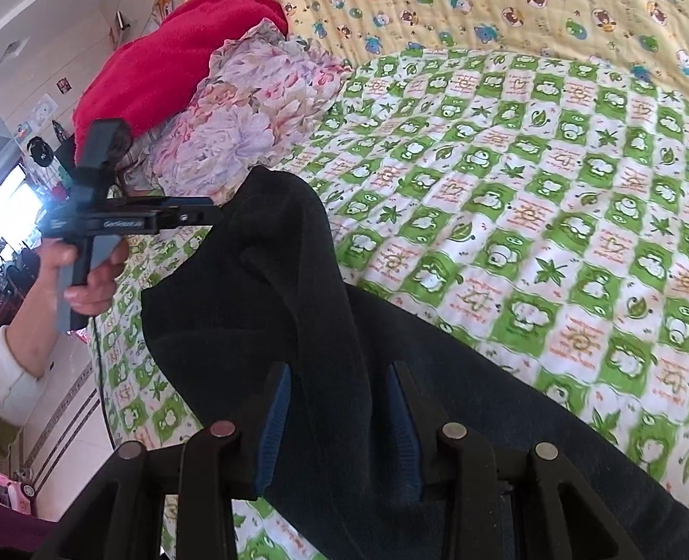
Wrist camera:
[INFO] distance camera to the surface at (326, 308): 16.2 centimeters
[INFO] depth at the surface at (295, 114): 48.4 centimeters
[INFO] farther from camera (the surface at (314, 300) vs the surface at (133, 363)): the surface at (133, 363)
